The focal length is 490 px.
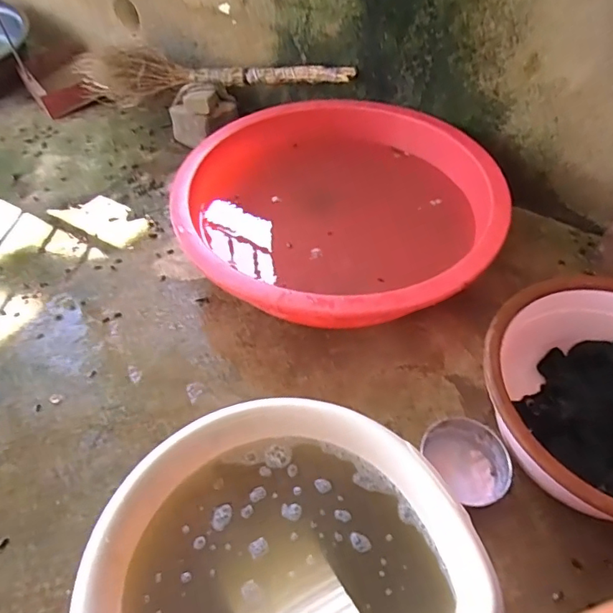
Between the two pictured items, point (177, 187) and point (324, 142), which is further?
point (324, 142)

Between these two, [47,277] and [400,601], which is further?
[47,277]

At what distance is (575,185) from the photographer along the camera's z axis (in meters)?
1.115

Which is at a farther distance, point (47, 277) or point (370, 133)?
point (370, 133)

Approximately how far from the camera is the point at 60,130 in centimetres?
145.2

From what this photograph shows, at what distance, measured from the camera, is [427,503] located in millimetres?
623

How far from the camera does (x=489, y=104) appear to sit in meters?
1.088

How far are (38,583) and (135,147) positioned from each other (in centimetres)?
111.5

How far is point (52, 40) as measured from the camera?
1.648 meters

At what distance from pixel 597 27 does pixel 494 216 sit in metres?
0.396

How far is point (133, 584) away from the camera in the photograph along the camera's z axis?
0.578m

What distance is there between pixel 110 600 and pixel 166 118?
4.356 feet

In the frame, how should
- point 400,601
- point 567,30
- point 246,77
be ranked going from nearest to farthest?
point 400,601
point 567,30
point 246,77

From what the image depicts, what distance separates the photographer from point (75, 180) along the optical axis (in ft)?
4.271

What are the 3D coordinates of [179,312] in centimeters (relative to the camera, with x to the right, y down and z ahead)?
(-26.4, 1.2, 101.4)

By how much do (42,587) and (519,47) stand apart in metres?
1.258

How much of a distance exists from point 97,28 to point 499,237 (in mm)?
1450

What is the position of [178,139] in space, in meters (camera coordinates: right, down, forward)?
(-0.367, -0.478, 1.397)

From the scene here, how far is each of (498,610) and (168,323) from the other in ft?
2.414

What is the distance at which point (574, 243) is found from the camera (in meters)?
1.126

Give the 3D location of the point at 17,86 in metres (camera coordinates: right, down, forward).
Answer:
(-0.943, -0.719, 1.589)

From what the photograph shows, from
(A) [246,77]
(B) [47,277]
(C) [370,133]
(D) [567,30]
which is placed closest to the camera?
(D) [567,30]

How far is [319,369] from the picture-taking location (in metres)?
0.923
